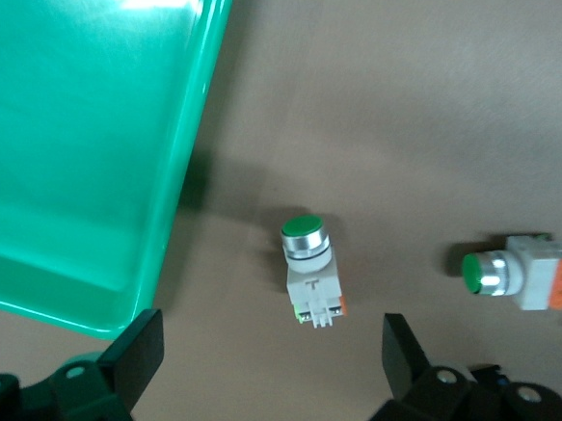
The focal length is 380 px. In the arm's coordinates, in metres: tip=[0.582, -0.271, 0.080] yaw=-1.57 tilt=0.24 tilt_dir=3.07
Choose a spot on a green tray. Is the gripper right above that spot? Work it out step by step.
Green tray: at (102, 45)
Spot straight below the gripper: (283, 246)
Gap right in the picture ≈ -0.094 m
Gap up in the picture ≈ 0.126 m
Picture right, in the arm's axes = (cos(yaw), sin(yaw)) = (cos(-1.57), sin(-1.57)) = (0.001, -1.000)
Picture up, in the arm's axes = (-sin(yaw), cos(yaw)) = (1.000, 0.001)
Move = gap right × picture right + gap up × picture up = -0.094 × (0.001, -1.000) + 0.126 × (1.000, 0.001) = (0.126, 0.094) m
Target = tip + move = (0.582, -0.271) + (0.126, 0.094) = (0.708, -0.177) m
Length of the move = √(0.126² + 0.094²) = 0.157 m
Lined up (within 0.02 m)? 0.157 ≥ 0.02, so no
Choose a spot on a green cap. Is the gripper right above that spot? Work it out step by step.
Green cap: at (470, 267)
Spot straight below the gripper: (283, 246)
Gap right in the picture ≈ 0.119 m
Gap up in the picture ≈ -0.010 m
Picture right, in the arm's axes = (cos(yaw), sin(yaw)) = (cos(-1.57), sin(-1.57)) = (0.001, -1.000)
Picture up, in the arm's axes = (-sin(yaw), cos(yaw)) = (1.000, 0.001)
Move = gap right × picture right + gap up × picture up = 0.119 × (0.001, -1.000) + (-0.010) × (1.000, 0.001) = (-0.010, -0.119) m
Target = tip + move = (0.582, -0.271) + (-0.010, -0.119) = (0.572, -0.390) m
Length of the move = √((-0.010)² + (-0.119)²) = 0.119 m
Lined up (within 0.02 m)? 0.119 ≥ 0.02, so no
